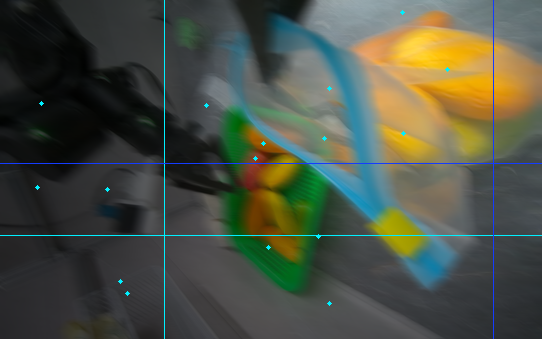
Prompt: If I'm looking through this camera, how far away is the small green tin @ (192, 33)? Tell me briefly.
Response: Estimated at 20.8 in.

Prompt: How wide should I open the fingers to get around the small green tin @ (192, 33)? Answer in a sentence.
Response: It measures about 3.3 in.

